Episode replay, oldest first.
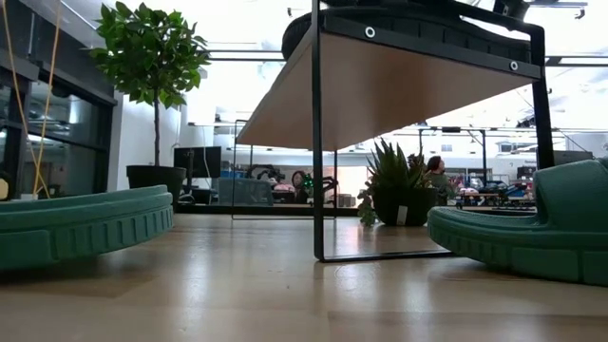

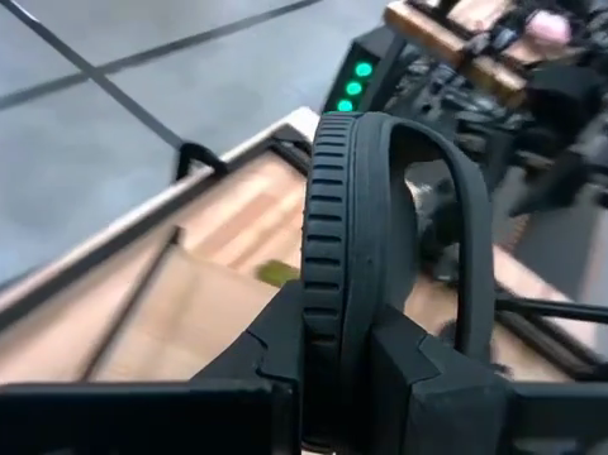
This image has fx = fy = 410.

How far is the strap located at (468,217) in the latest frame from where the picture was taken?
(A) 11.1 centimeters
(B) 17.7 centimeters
A
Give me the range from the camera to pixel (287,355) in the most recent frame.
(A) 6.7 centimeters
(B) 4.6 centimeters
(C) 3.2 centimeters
A
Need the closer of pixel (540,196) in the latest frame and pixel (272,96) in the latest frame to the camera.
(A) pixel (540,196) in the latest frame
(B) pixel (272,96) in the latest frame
A
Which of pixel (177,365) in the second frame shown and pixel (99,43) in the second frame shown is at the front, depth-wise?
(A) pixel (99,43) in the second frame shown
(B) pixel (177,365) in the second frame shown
B
